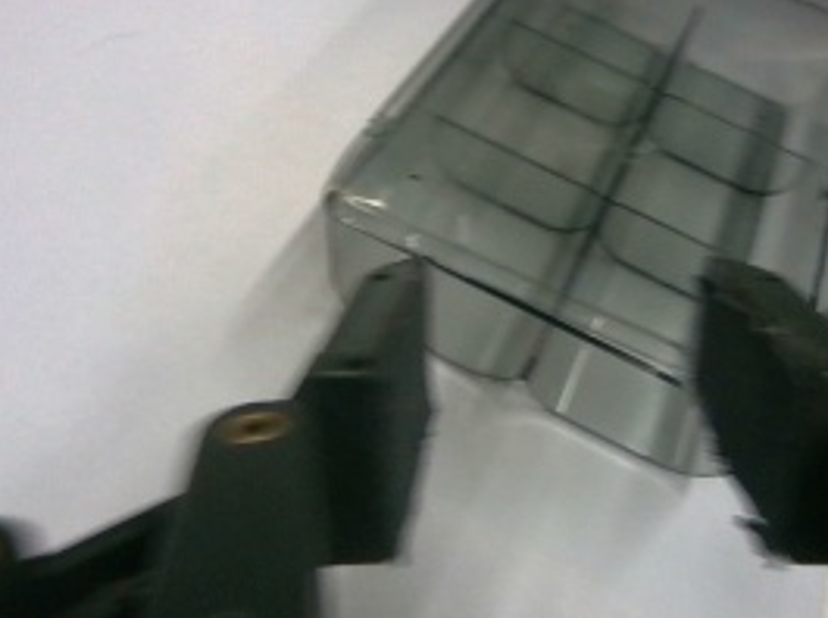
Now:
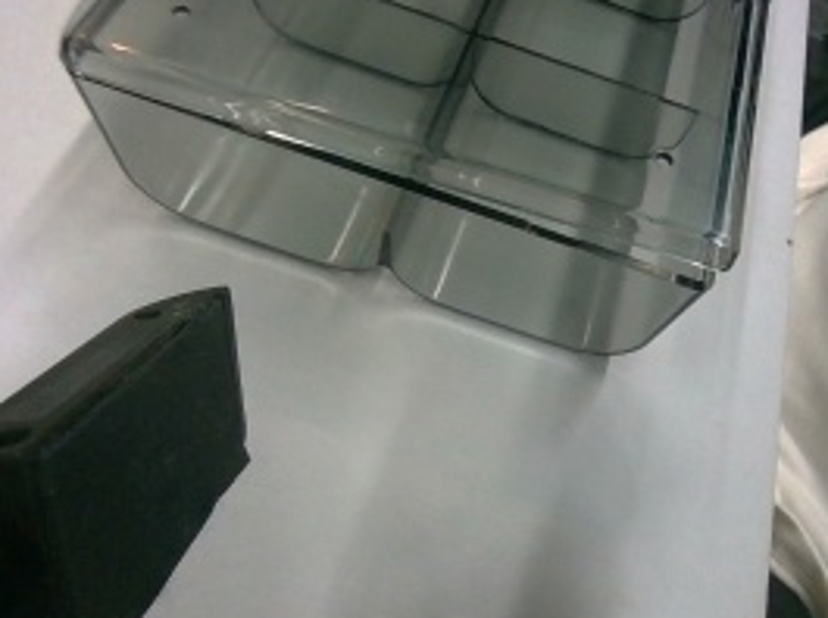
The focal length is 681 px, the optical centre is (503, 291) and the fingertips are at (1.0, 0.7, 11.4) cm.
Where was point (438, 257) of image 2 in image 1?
[562, 377]
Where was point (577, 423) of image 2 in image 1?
[662, 529]
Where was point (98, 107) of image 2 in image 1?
[334, 239]
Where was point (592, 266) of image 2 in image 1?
[682, 400]
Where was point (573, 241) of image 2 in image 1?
[668, 378]
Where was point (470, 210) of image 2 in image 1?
[588, 342]
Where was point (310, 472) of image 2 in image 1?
[444, 540]
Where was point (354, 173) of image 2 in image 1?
[501, 301]
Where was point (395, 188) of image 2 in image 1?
[531, 317]
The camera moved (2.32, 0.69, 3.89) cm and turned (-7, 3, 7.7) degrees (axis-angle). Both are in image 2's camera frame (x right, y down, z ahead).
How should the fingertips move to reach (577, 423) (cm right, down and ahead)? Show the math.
In image 1: (662, 529)
Lens distortion: small
Corrected for the turn = (662, 529) rotated by (7, -3, -7.7) degrees = (644, 417)
Disparity in x = 644 − 577 = 67 px
Pixels from centre = 644 − 503 = 141 px
Depth = (focal length × move right − pixels from centre × move ahead) ÷ disparity = (681 × 2.32 − 141 × 3.89) ÷ 67 = (1579.92 − 548.49) ÷ 67 = 1031.43 ÷ 67 = 15.4 cm
Right of the camera = (x − centre x) × depth ÷ focal length = (577 − 503) × 15.4 ÷ 681 = 1.7 cm
Down from the camera = (y − centre y) × depth ÷ focal length = (423 − 291) × 15.4 ÷ 681 = 3.0 cm
From the fingertips = (right, down, depth) − fingertips = (1.7, 3.0, 15.4) − (1.0, 0.7, 11.4) = (0.7, 2.3, 4.0) cm
If I closed now, would that point be between the fingertips? no
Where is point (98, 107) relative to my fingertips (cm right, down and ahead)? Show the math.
In image 1: (334, 239)
Lens distortion: small
Corrected for the turn = (334, 239) rotated by (7, -3, -7.7) degrees = (281, 179)
Disparity in x = 281 − 98 = 183 px
Pixels from centre = 281 − 503 = -222 px
Depth = (focal length × move right − pixels from centre × move ahead) ÷ disparity = (681 × 2.32 − (-222) × 3.89) ÷ 183 = (1579.92 − (-863.58)) ÷ 183 = 2443.5 ÷ 183 = 13.4 cm
Right of the camera = (x − centre x) × depth ÷ focal length = (98 − 503) × 13.4 ÷ 681 = -8.0 cm
Down from the camera = (y − centre y) × depth ÷ focal length = (107 − 291) × 13.4 ÷ 681 = -3.6 cm
From the fingertips = (right, down, depth) − fingertips = (-8.0, -3.6, 13.4) − (1.0, 0.7, 11.4) = (-9.0, -4.3, 2.0) cm
If I closed now, would that point be between the fingertips? no
